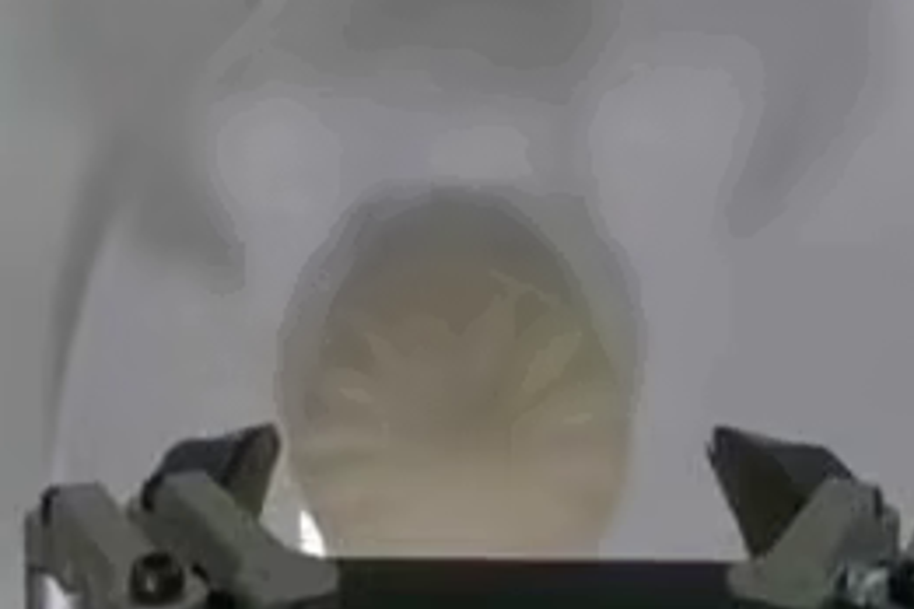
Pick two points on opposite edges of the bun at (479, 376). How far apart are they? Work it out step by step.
True size: about 8.5 cm
Endpoints: (285, 376), (625, 376)
Size in pixels = 625 - 285 = 340 px
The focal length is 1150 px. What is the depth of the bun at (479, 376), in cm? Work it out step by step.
Distance = focal length * true size / size in pixels = 1150 * 8.5 / 340 = 28.8 cm
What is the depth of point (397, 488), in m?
0.283
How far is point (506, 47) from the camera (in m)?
0.281
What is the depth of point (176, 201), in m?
0.264
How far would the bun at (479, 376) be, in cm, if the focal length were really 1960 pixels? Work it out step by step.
Distance = focal length * true size / size in pixels = 1960 * 8.5 / 340 = 49.0 cm
